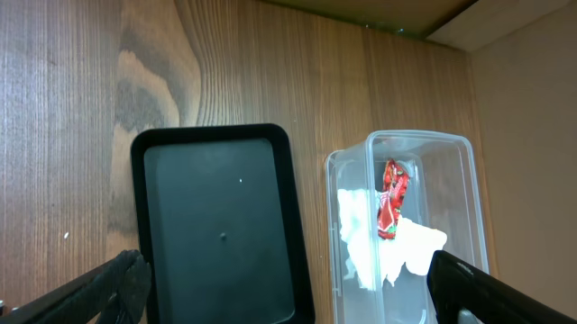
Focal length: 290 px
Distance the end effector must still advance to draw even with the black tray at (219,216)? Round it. about 23 centimetres
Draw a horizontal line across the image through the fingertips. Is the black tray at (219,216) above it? yes
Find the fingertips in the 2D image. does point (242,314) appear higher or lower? lower
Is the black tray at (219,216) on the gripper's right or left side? left
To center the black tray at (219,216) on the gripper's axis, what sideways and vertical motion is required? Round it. 9 centimetres to the left, 15 centimetres down
